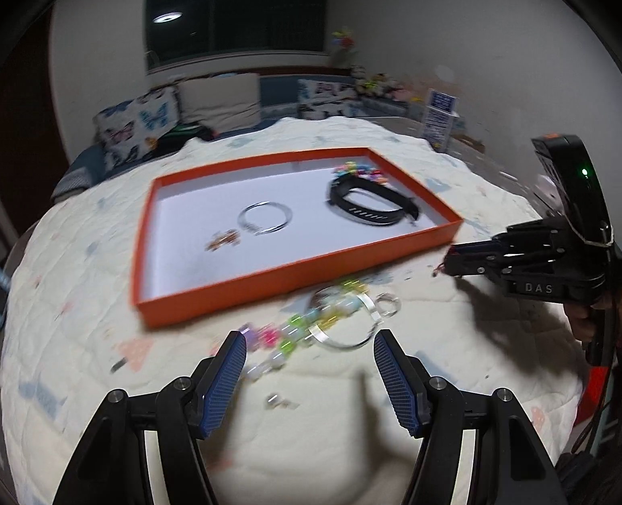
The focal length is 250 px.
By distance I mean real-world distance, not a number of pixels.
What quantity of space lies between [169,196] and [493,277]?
344mm

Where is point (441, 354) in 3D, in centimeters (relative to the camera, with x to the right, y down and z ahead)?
(9.2, 7.0, 14.5)

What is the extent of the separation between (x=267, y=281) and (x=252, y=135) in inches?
15.20

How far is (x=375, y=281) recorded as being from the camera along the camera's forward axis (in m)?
0.193

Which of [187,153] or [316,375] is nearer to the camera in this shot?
[316,375]

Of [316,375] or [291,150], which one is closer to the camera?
[316,375]

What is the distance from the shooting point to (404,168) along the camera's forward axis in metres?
0.355

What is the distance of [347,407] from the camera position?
0.121m

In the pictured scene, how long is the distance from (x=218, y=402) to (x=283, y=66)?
113.78 inches

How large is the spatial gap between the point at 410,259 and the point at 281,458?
19.0 cm

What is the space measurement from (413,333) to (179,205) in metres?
0.267

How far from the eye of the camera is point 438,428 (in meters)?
0.047

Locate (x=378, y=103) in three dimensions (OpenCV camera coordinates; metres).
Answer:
(0.619, -1.383, 1.915)

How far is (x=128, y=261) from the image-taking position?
19.2cm

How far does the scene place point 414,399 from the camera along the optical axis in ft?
0.203

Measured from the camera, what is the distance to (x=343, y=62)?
86.38 inches

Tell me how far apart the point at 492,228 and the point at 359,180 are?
0.188 metres

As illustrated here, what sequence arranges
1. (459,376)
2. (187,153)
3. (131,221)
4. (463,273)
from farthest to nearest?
(187,153) > (131,221) > (463,273) > (459,376)

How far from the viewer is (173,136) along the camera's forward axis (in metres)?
1.195

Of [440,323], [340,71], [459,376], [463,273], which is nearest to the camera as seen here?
[459,376]

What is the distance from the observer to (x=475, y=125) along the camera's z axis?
56.88 inches

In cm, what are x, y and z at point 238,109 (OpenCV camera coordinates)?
(-52.5, -106.4, 154.7)

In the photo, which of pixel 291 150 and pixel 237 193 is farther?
pixel 291 150
